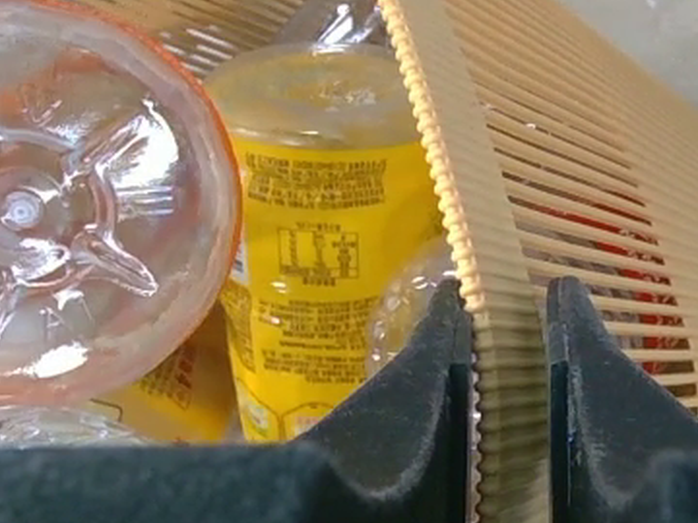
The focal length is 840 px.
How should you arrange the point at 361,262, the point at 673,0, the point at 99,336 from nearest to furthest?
the point at 99,336 → the point at 361,262 → the point at 673,0

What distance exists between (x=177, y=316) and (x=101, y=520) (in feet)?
0.461

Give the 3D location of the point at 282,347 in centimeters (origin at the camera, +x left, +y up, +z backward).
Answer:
(1.6, -2.1, -22.1)

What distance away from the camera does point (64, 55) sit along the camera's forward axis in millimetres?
169

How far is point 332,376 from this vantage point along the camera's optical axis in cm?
21.9

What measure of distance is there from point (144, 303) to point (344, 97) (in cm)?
8.1

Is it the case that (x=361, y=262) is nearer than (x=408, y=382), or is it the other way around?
(x=408, y=382)

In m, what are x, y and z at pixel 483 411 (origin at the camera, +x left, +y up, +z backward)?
(-0.019, -0.021, -0.120)

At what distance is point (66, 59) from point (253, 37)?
0.348 feet

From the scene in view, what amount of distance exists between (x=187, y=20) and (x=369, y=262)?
102 mm

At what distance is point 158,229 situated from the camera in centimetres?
17.5

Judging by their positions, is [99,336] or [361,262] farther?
[361,262]

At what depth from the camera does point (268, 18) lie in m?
0.263

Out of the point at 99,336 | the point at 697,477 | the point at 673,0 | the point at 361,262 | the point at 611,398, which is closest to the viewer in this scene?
the point at 697,477

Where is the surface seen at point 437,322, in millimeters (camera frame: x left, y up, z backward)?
(-13, -8, -118)

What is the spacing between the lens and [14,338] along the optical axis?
17.2 cm

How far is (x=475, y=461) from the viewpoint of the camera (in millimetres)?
118

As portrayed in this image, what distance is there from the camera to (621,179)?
0.641 feet

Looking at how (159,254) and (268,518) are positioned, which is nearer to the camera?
(268,518)

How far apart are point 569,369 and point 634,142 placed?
13.3 cm

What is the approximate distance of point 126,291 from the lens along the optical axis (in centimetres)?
17.4

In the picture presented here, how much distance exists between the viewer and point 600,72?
217 mm

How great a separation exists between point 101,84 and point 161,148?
0.64 inches
